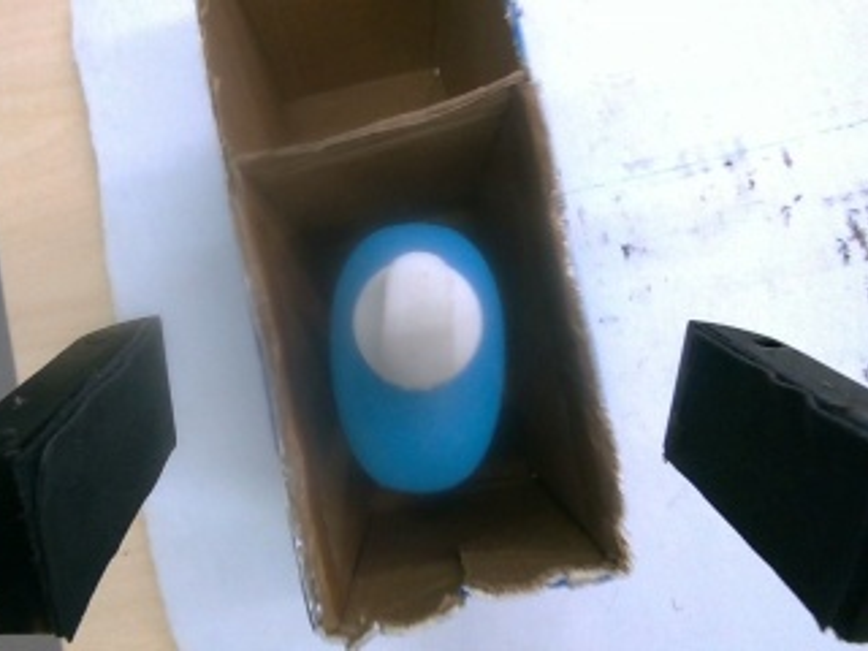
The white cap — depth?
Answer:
Approximately 145 mm.
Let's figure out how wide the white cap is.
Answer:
Maybe 32 mm.
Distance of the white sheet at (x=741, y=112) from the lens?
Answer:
I'd estimate 333 mm.
